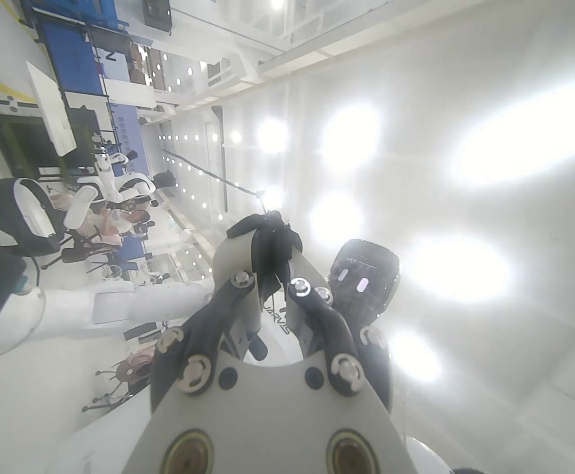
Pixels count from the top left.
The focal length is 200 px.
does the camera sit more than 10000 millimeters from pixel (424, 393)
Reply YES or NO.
NO
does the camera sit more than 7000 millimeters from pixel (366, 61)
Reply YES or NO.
NO
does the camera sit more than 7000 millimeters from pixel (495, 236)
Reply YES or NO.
NO
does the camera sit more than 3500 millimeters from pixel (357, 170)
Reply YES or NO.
YES
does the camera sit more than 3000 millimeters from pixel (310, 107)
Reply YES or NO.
YES
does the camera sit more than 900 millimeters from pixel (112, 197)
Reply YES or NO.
YES
